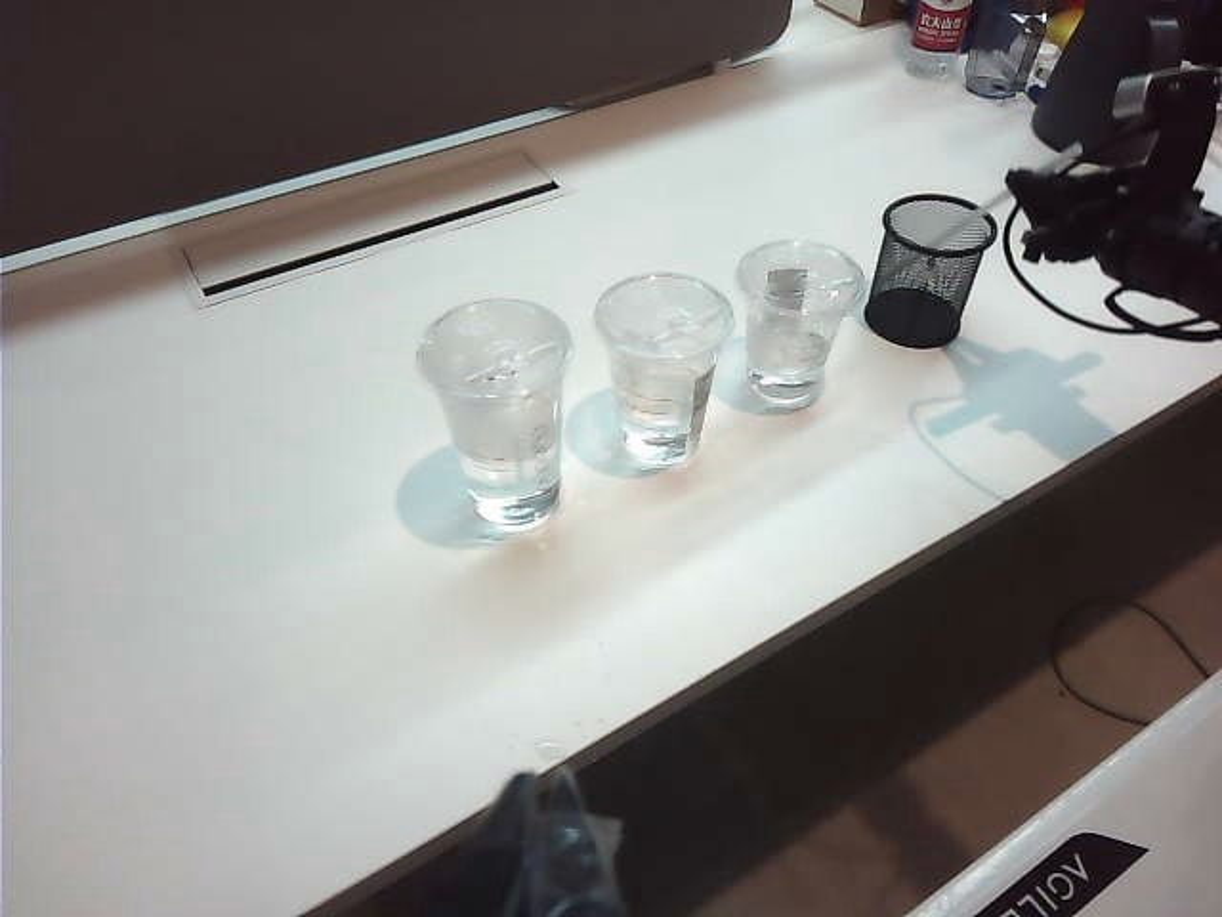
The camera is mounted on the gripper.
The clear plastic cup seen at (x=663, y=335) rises 12.7 centimeters from the work surface.
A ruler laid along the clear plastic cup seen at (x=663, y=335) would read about 13.9 centimeters.
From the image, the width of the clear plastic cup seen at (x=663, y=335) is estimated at 7.6 centimeters.
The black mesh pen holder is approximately 7.9 centimeters in width.
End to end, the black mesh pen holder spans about 12.7 centimeters.
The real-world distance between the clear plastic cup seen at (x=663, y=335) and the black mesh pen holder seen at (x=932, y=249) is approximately 25.5 centimeters.
